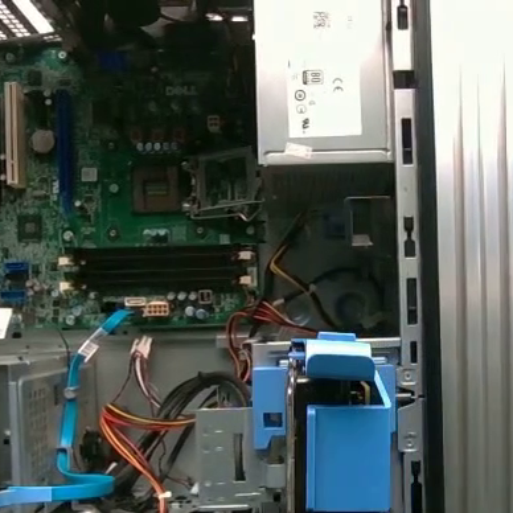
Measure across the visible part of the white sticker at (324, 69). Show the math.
Physical size: about 4.3 cm
Opposite edges: (287, 69), (360, 69)
Size in the image = 360 - 287 = 73 px
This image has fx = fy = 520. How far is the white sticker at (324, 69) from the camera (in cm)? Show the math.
Depth = focal length * physical size / size in the image = 520 * 4.3 / 73 = 30.6 cm
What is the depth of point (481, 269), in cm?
47.0
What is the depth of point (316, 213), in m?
0.441
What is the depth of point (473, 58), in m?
0.467
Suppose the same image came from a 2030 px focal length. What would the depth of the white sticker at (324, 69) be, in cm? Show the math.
Depth = focal length * physical size / size in the image = 2030 * 4.3 / 73 = 119.6 cm
